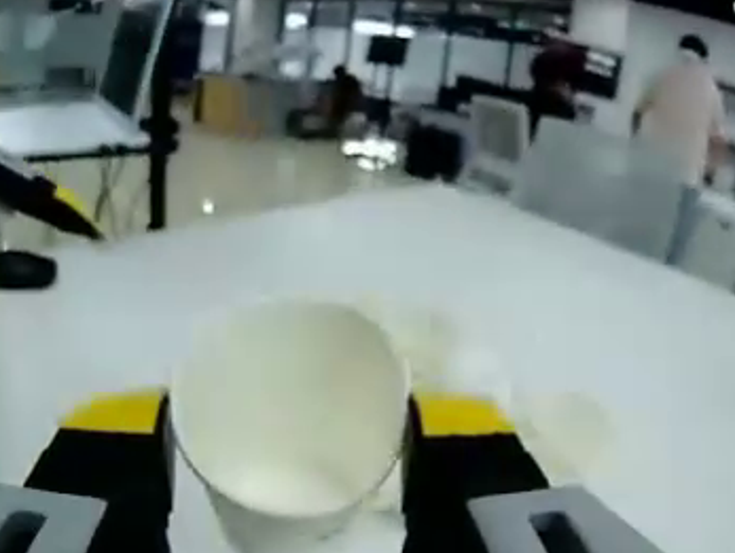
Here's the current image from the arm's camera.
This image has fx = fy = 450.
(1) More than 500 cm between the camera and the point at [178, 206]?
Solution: No
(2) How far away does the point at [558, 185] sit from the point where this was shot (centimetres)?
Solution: Approximately 110 cm.
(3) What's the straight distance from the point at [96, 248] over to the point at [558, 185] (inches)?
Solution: Just about 42 in.
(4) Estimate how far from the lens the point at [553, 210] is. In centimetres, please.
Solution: Looks like 112 cm.
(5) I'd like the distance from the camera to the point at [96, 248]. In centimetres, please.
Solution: It's roughly 55 cm from the lens.
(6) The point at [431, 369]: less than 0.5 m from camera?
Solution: Yes
